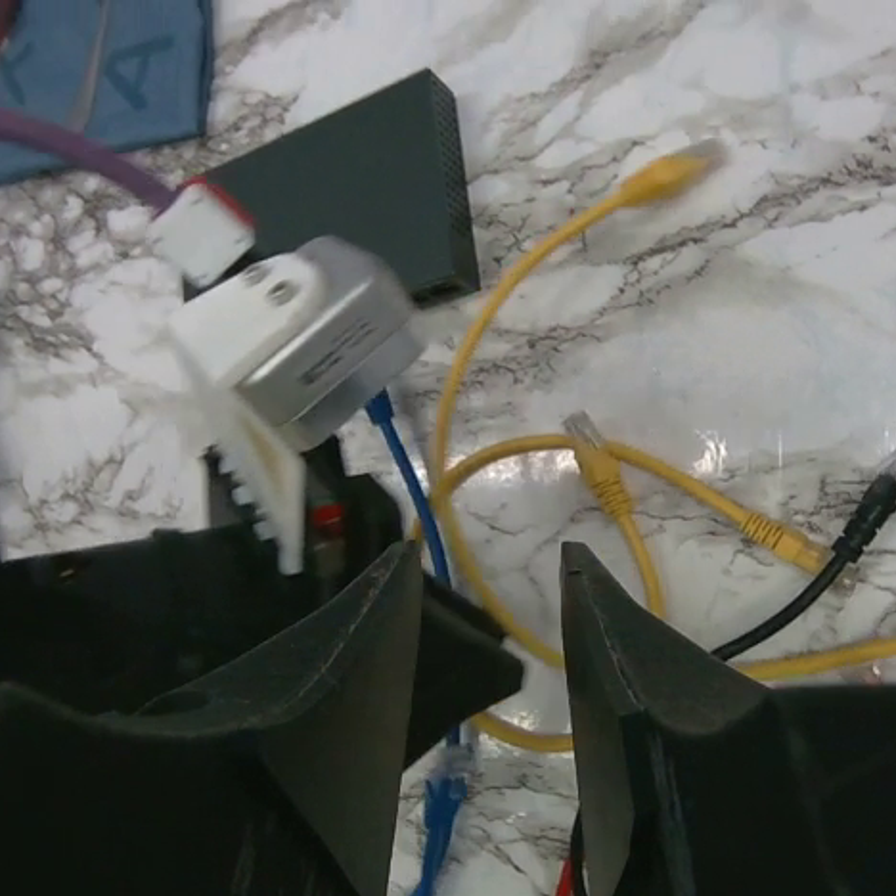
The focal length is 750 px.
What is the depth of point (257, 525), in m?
0.193
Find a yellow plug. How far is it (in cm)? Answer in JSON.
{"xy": [669, 177], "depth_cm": 30.7}
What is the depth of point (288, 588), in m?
0.186
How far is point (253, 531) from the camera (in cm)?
19.6
